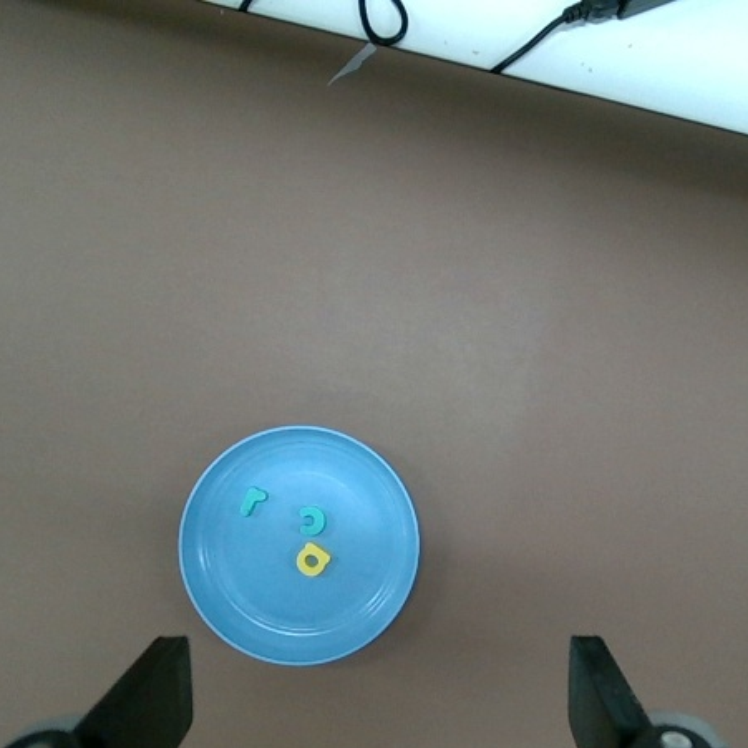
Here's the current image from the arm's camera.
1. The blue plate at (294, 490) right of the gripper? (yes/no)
no
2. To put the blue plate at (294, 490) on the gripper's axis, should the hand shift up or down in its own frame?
down
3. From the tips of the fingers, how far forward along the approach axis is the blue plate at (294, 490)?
approx. 386 mm
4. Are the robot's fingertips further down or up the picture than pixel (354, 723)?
up
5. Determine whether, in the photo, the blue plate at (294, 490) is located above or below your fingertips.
above
